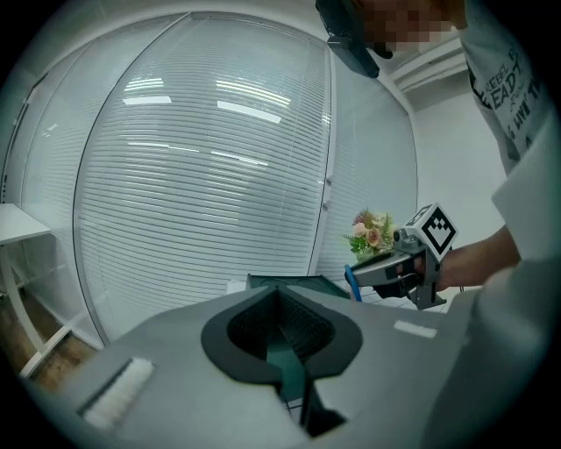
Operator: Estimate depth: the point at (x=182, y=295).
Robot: Roughly 39.4 centimeters.
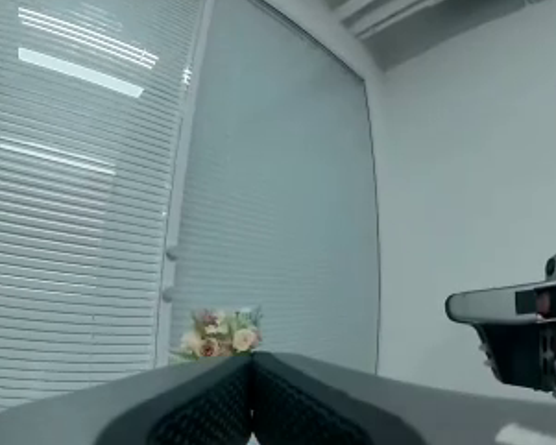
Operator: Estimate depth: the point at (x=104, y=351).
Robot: Roughly 55.4 centimeters.
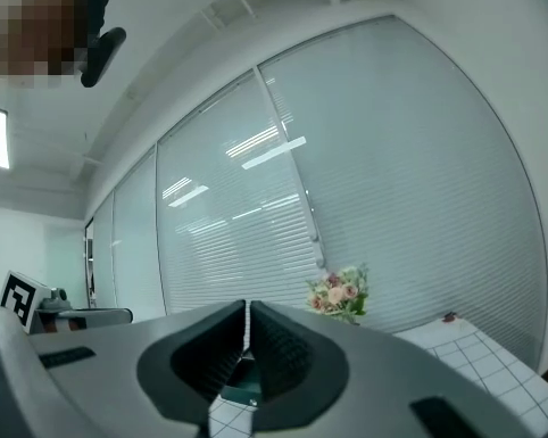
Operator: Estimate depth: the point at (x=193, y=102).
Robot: Roughly 116.1 centimeters.
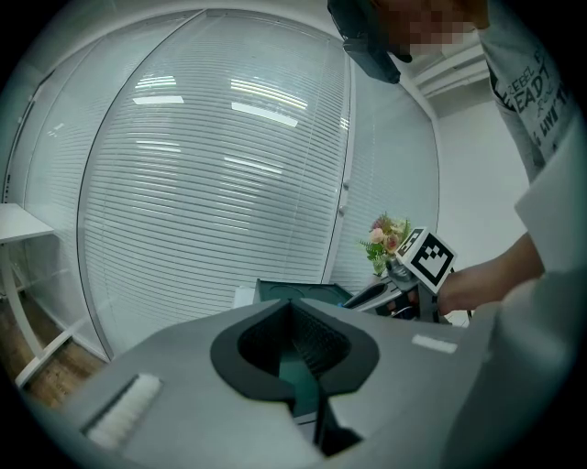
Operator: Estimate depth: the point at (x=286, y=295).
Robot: Roughly 30.4 centimeters.
